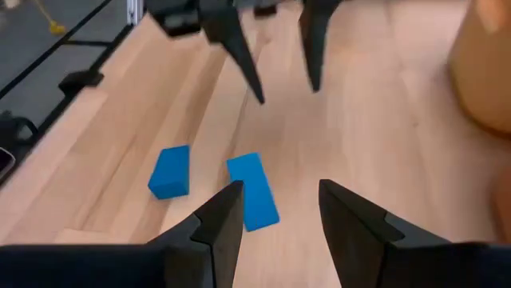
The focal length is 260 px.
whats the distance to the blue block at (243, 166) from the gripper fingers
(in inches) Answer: 5.1 in.
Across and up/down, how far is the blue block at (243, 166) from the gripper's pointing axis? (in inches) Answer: 0.9 in to the left; 1.8 in down.
